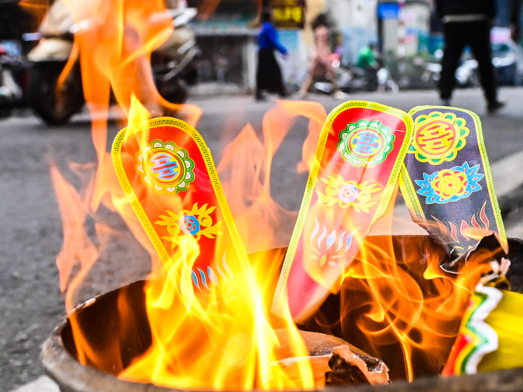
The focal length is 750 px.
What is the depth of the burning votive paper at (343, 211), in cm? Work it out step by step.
Endpoints: (369, 101), (305, 320)
True size: about 36.4 cm
Size in the image = sqrt((369 - 305)^2 + (320 - 101)^2) = 228 px
Distance from the camera = focal length * true size / size in the image = 750 * 36.4 / 228 = 119.7 cm
